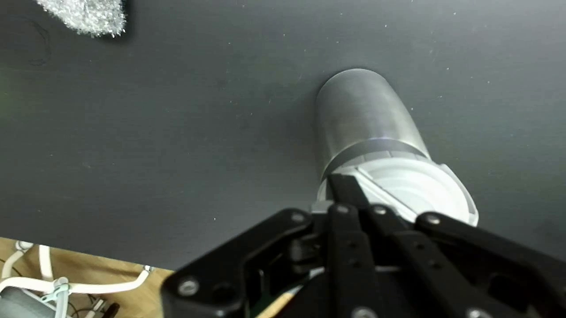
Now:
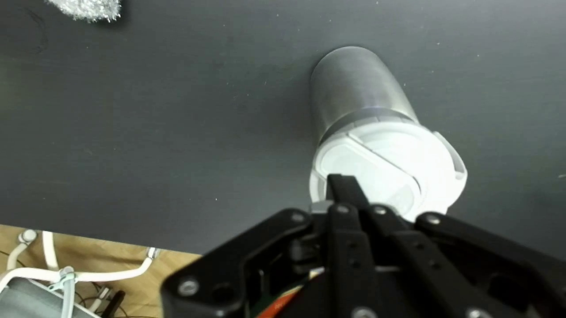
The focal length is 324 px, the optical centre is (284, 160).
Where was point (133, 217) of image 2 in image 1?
[129, 234]
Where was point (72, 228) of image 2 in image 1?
[66, 242]
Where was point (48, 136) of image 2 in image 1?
[46, 148]
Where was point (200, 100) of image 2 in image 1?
[203, 118]
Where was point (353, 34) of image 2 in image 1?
[361, 56]
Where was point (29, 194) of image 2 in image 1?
[24, 207]
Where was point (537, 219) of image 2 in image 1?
[548, 251]
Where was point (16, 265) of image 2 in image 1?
[11, 273]
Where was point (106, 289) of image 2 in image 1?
[100, 300]
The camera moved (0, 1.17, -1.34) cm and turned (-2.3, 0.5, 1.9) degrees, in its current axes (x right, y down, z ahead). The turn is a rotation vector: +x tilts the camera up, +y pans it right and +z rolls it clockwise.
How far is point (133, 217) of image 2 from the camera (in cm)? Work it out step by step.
Same point in image 1: (129, 234)
Lens distortion: small
With the camera's turn undone = (129, 234) rotated by (2.3, -0.5, -1.9) degrees = (129, 226)
Shift in y = 226 − 217 = 9 px, too small to triangulate
Estimated depth ≈ 55.5 cm
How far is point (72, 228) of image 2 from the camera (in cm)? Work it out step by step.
Same point in image 1: (66, 242)
Lens distortion: small
With the camera's turn undone = (66, 242) rotated by (2.3, -0.5, -1.9) degrees = (67, 236)
Shift in y = 236 − 228 = 8 px, too small to triangulate
Estimated depth ≈ 57.9 cm
